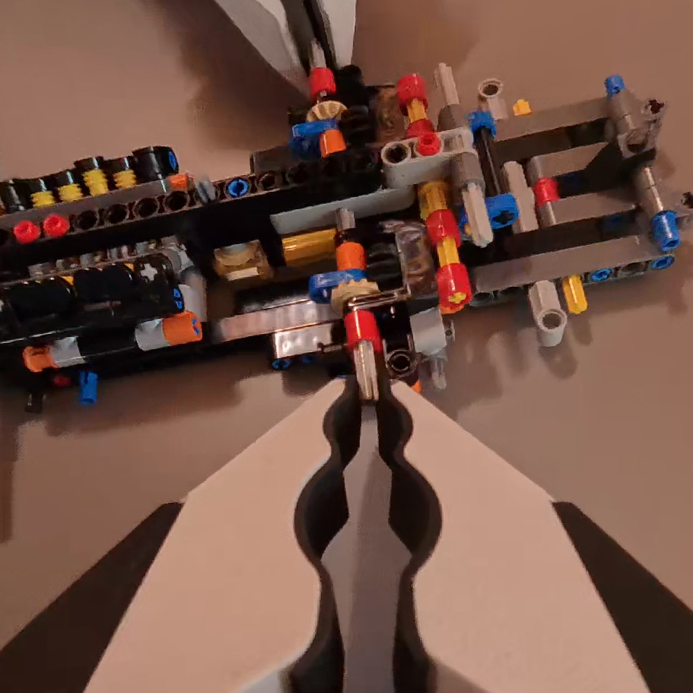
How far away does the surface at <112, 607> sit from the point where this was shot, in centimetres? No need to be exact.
The distance between the lens and the surface at <112, 607> is 7cm.
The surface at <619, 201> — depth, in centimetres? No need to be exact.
In this image, the depth of the surface at <619, 201> is roughly 17cm.
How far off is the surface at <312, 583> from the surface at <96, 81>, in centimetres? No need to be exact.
Measured point to point, the surface at <96, 81> and the surface at <312, 583> are 22cm apart.
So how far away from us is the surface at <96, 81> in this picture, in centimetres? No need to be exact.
Relative to the camera, the surface at <96, 81> sits at a depth of 24cm.
